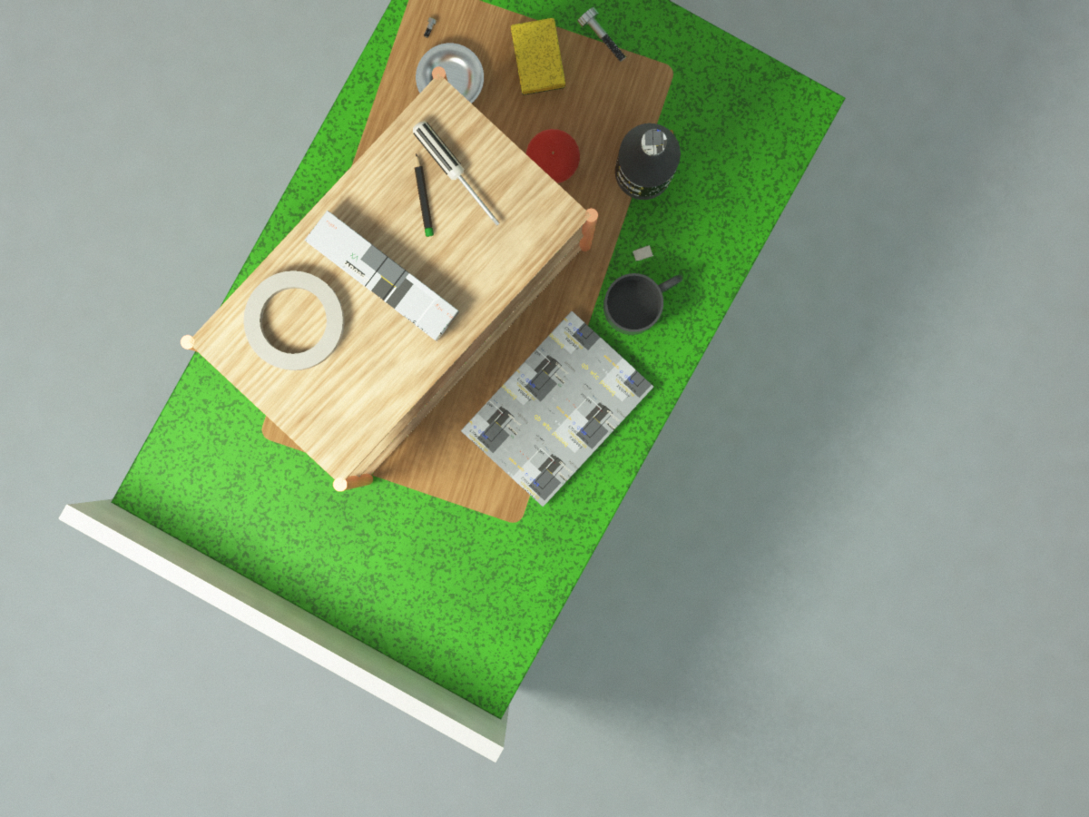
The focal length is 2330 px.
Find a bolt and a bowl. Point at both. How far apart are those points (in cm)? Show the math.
Bolt: pixel (601, 32), depth ≈ 305.9 cm
Bowl: pixel (456, 67), depth ≈ 307.4 cm
Offset across the image ≈ 19.6 cm
Depth offset = 307.4 − 305.9 = 1.5 cm
Distance = √(offset across the image² + depth offset²) = √(19.6² + 1.5²) = 19.7 cm
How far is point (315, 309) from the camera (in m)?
2.666
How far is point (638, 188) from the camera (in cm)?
295.3
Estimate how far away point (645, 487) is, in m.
3.742
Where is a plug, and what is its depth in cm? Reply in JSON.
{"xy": [643, 252], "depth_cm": 306.9}
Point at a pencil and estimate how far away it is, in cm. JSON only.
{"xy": [423, 198], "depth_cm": 265.9}
